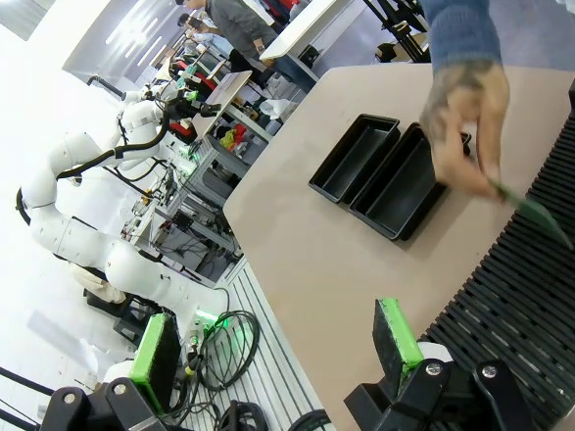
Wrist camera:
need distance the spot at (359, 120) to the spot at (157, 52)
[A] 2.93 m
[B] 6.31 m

B

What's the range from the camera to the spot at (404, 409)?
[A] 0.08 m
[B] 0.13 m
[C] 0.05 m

A

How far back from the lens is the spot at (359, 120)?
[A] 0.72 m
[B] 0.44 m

A

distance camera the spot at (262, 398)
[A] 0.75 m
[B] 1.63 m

A

